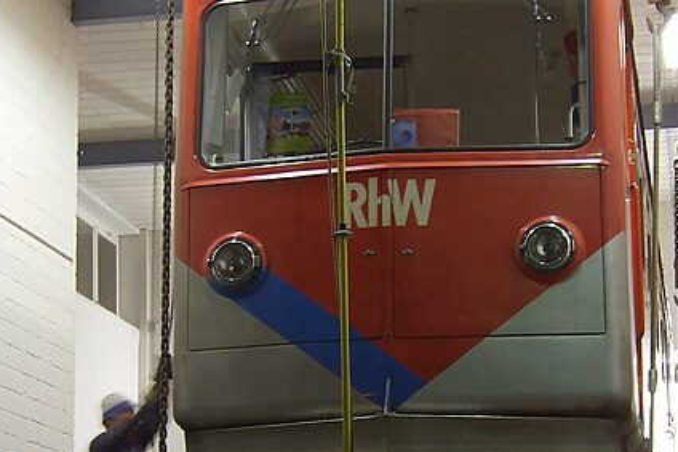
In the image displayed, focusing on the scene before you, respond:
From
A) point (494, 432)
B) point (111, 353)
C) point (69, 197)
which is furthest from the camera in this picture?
point (111, 353)

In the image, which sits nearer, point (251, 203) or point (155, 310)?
point (251, 203)

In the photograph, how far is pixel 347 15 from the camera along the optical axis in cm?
761

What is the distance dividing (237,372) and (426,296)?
2.78 feet

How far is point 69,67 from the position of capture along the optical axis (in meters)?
17.3

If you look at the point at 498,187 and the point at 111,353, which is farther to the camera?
the point at 111,353

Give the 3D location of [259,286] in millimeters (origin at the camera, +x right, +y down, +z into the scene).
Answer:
(-334, 256, 7415)

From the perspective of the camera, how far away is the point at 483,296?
23.7 feet

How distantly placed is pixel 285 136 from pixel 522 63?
1.08m

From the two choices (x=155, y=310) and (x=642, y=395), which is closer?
(x=642, y=395)

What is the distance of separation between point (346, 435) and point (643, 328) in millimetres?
2735

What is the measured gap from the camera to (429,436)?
6963 millimetres

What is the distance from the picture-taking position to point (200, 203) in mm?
7688

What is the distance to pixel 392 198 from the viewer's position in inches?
289

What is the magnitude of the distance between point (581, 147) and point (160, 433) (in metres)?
2.37

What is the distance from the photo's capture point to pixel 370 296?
7.25m

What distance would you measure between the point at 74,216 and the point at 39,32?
182 cm

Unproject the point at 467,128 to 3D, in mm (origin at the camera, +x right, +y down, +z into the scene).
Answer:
(544, -412, 7463)

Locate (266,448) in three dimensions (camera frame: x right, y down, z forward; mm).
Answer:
(-297, 906, 7153)

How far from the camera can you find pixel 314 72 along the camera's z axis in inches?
304

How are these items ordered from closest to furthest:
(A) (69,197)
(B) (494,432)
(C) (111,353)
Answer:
1. (B) (494,432)
2. (A) (69,197)
3. (C) (111,353)

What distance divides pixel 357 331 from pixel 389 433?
48 centimetres

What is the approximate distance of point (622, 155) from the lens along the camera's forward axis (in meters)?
7.37
